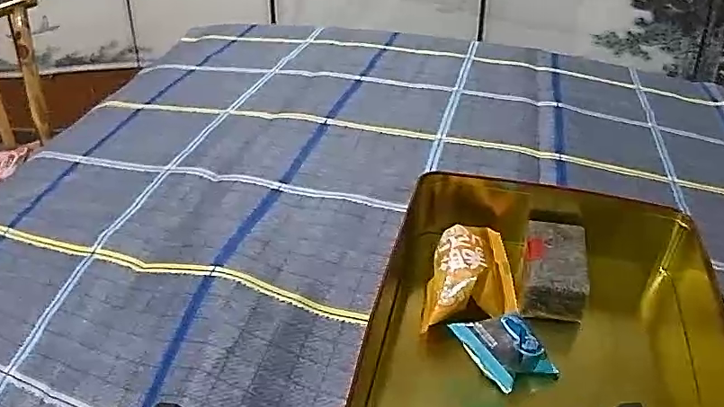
<question>Determine whether the grey-green block at (555, 268) is narrower than 20 millimetres.
1: No 2: Yes</question>
<answer>1</answer>
<question>Any idea how far the grey-green block at (555, 268) is from the teal packet at (508, 353)?
1: 20 millimetres 2: 122 millimetres 3: 36 millimetres 4: 66 millimetres</question>
<answer>4</answer>
<question>Along the viewing direction, how far away is the grey-green block at (555, 268)?
1: 566 millimetres 2: 304 millimetres</question>
<answer>2</answer>
<question>How far into the scene is the orange packet at (468, 272), counting from the camera?
1: 288 millimetres 2: 140 millimetres</question>
<answer>1</answer>
